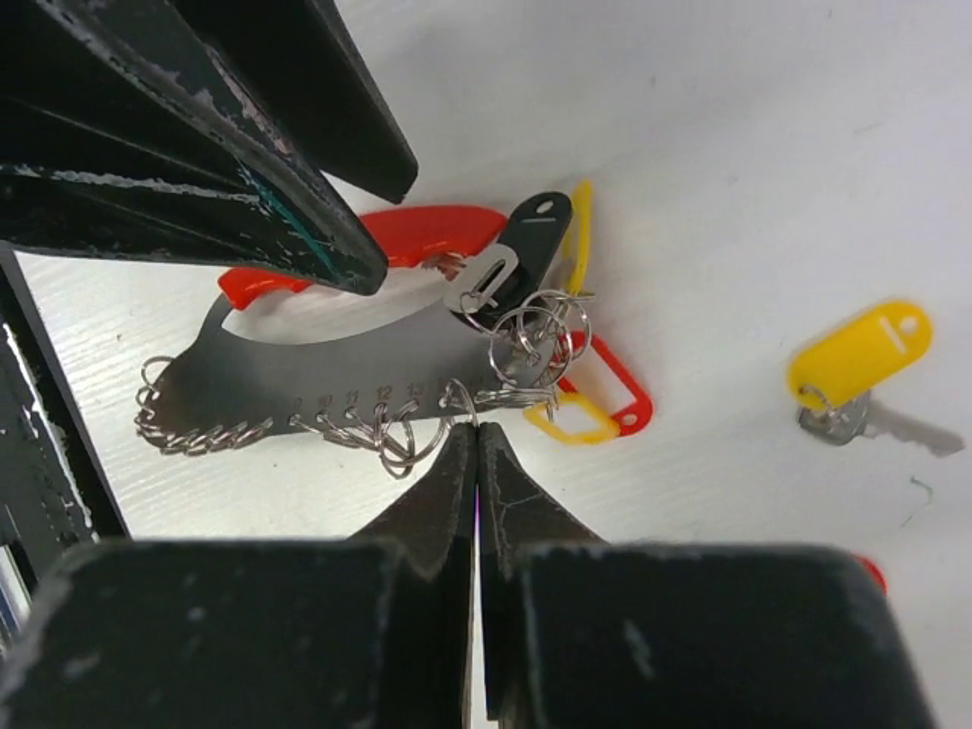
Query: Quick one: is the yellow tag at (889, 337) under 3.3 centimeters wide? Return a boolean.
Result: true
Query: I'd like the real length of the yellow tag at (889, 337), please. Give it in cm.
Result: 5 centimeters
Query: Looking at this photo, what's the depth of the yellow tag at (889, 337)? Give it in cm.
Result: 20 centimeters
